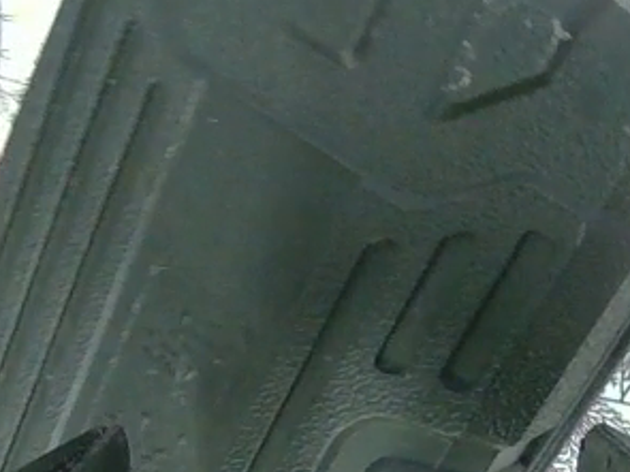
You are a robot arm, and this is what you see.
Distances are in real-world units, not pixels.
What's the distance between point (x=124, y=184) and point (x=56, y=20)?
I get 4.0 centimetres.

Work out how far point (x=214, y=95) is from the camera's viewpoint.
Roughly 17.0 centimetres from the viewpoint.

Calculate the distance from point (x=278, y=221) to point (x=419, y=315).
My estimate is 3.4 centimetres.

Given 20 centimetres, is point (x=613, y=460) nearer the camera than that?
yes

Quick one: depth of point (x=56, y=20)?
I'd say 19.0 centimetres.

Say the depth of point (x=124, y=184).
Its depth is about 18.2 centimetres.

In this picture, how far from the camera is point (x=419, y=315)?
Point (x=419, y=315) sits about 14.6 centimetres away.

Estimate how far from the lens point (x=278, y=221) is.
Around 16.2 centimetres.

